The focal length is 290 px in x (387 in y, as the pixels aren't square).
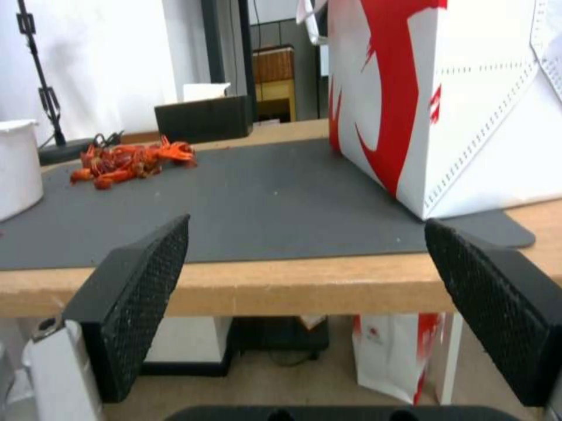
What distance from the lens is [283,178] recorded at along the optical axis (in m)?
0.414

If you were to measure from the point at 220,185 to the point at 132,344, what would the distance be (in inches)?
13.68

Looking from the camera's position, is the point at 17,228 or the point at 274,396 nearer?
the point at 17,228

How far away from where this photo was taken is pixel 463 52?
22.1 centimetres

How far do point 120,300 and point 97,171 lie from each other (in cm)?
52.9

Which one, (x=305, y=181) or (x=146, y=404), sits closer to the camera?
(x=305, y=181)

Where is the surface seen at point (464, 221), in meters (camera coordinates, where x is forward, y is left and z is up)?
(0.252, -0.164, -0.006)

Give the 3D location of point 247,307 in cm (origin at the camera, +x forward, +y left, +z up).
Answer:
(22.1, 2.7, -5.6)

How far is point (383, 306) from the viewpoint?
0.205m

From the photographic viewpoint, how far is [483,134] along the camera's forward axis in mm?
241

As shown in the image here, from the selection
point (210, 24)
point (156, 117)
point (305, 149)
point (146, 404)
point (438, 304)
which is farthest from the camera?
point (146, 404)

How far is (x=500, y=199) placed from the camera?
0.855 ft

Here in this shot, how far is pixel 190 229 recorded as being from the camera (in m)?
0.303

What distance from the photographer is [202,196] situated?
1.267 ft

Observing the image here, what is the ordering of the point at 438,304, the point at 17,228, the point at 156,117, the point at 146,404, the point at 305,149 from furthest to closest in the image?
1. the point at 146,404
2. the point at 156,117
3. the point at 305,149
4. the point at 17,228
5. the point at 438,304

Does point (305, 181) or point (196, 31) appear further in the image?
point (196, 31)

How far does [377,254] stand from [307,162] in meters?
0.254

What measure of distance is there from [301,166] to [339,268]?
246 millimetres

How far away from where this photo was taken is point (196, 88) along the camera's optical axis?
2.472 feet

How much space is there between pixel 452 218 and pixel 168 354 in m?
1.191

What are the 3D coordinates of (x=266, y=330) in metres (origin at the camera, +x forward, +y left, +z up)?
(1.222, 0.064, -0.385)

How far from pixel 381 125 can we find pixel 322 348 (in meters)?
0.981

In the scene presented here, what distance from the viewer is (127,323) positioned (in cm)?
7.4
